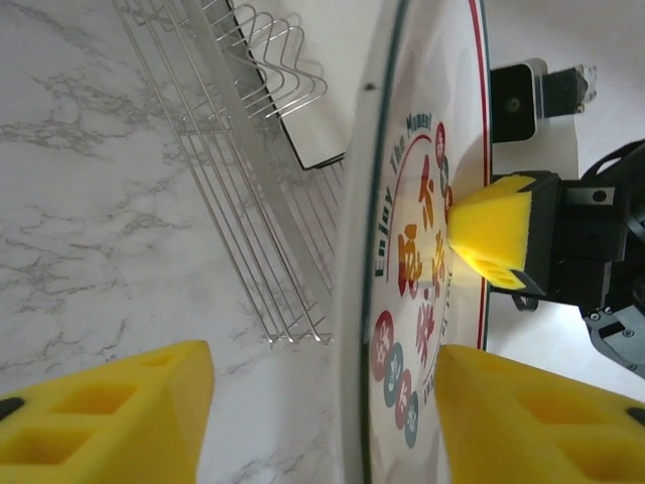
Give the 3D distance separating the spot at pixel <508, 237> and the spot at pixel <109, 347>.
~244 mm.
Depth difference? the spot at pixel <533, 344> vs. the spot at pixel <109, 315>.
~482 mm.
distance from the spot at pixel <533, 344> to the spot at pixel <298, 347>?
~549 mm.
From where the camera sits, does the spot at pixel <440, 358> lie nearer than the spot at pixel <109, 347>? Write 1 for yes and 0 for no.
1
Find the distance between the spot at pixel <298, 347> and the camera.
~406 mm.
